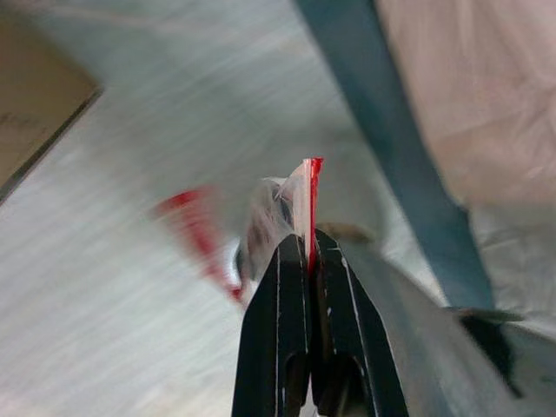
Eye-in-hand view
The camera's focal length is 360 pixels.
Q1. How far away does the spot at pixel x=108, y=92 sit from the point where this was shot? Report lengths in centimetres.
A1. 54cm

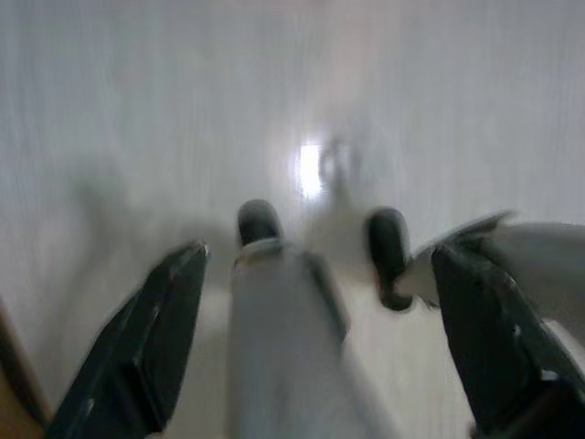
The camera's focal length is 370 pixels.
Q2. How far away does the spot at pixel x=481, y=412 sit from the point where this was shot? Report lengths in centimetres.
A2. 8cm

